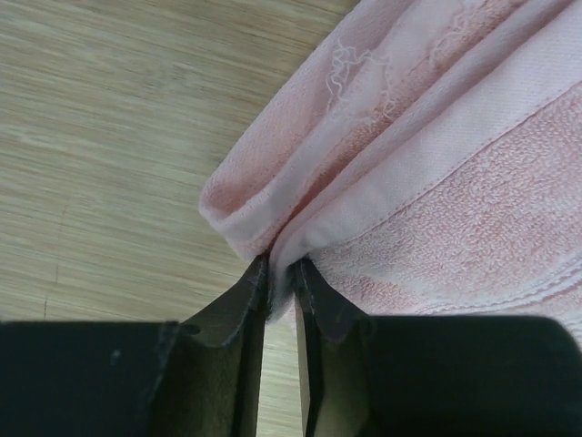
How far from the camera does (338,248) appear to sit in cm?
14.6

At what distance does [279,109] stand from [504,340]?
10.5 cm

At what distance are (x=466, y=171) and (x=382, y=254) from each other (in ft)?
0.15

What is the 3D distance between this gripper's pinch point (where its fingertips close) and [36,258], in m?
0.11

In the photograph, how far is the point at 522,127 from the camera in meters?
0.12

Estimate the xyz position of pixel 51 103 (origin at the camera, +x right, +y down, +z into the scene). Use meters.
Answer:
(-0.086, -0.042, 0.127)

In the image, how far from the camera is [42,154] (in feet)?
0.45

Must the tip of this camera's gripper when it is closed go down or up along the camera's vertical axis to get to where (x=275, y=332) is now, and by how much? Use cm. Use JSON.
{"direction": "down", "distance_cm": 3.7}

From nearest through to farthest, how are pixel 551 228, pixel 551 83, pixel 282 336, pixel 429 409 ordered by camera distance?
pixel 429 409 → pixel 551 83 → pixel 551 228 → pixel 282 336

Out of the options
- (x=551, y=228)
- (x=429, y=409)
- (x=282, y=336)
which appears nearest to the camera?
(x=429, y=409)

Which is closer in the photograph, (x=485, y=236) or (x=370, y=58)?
(x=370, y=58)

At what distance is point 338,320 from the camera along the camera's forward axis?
0.08 m

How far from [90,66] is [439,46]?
0.379ft

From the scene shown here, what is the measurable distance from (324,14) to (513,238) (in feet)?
0.36

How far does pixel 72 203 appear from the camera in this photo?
0.15 meters

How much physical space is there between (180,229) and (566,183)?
0.492 feet

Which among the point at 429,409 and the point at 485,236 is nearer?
the point at 429,409

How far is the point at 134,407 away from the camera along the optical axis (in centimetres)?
3.0

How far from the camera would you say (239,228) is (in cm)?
14.3

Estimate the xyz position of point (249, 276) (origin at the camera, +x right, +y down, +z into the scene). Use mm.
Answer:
(-14, 18, 118)

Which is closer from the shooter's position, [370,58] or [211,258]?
[370,58]

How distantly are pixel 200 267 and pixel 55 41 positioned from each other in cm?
9.8

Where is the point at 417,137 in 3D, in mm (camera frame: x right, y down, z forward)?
(45, -30, 126)

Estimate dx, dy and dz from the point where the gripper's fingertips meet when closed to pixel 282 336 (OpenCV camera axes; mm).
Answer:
(-1, 39, 27)

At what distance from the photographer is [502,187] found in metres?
0.13

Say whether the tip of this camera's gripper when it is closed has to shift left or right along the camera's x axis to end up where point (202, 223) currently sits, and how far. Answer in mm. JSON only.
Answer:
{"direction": "left", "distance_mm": 34}

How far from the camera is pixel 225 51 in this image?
0.379 ft
